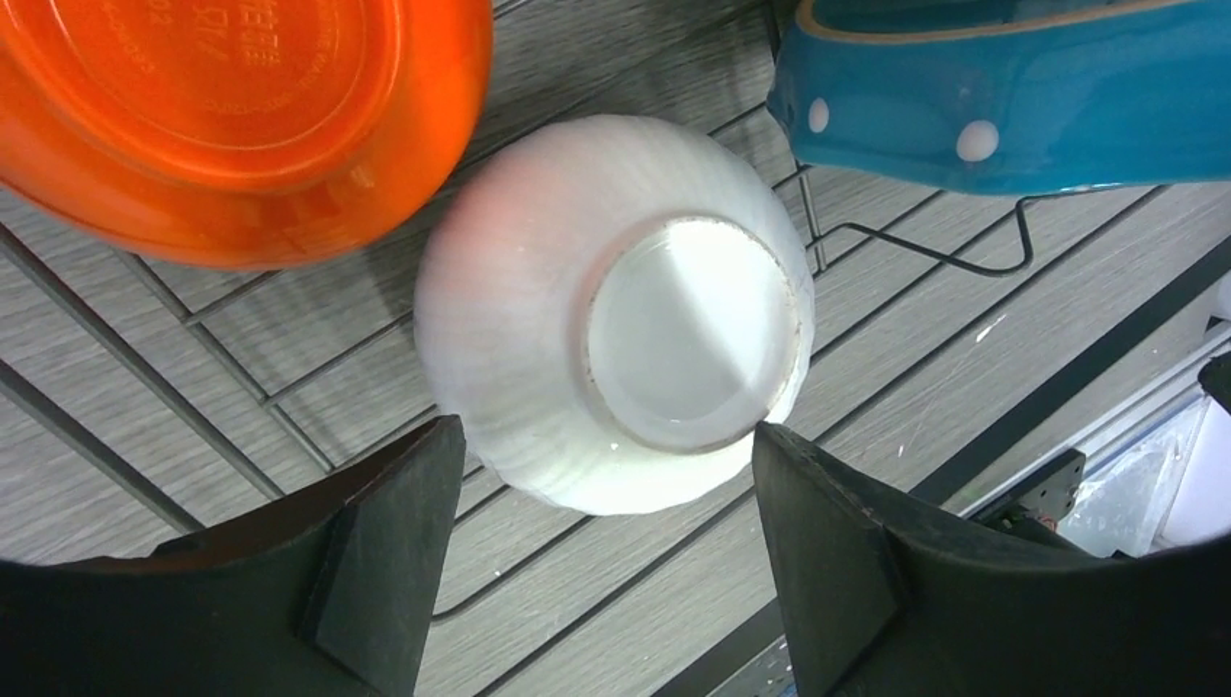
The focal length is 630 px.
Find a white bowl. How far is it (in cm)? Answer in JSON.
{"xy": [613, 294], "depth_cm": 13.1}
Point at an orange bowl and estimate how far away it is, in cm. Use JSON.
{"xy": [237, 131], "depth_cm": 9.9}
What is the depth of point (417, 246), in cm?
19.8
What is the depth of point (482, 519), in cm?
25.4
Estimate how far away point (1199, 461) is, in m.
0.627
